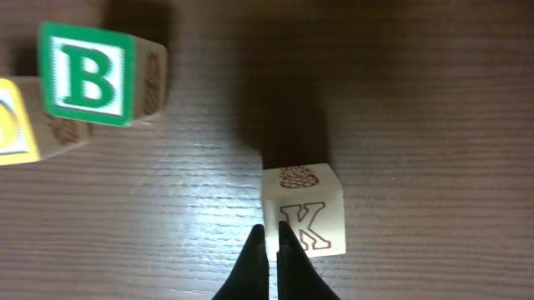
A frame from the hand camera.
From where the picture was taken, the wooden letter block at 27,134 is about 9.4 centimeters away.
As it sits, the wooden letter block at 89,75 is 3.1 centimeters tall.
